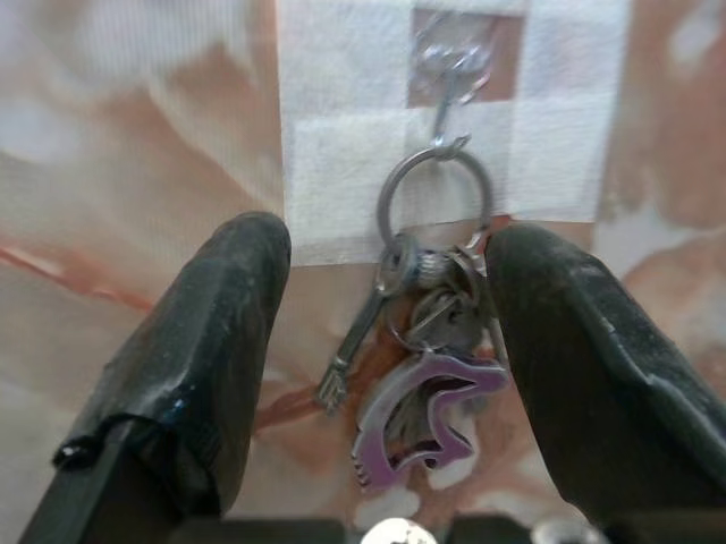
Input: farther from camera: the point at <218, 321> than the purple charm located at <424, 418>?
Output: Nope.
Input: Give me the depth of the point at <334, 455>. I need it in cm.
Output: Maybe 15.4 centimeters.
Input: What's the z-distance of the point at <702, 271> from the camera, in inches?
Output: Roughly 6.5 inches.
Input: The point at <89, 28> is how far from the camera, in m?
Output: Depth: 0.099 meters.
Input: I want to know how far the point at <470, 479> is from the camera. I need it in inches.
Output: Around 6.8 inches.
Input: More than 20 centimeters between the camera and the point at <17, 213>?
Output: Nope.
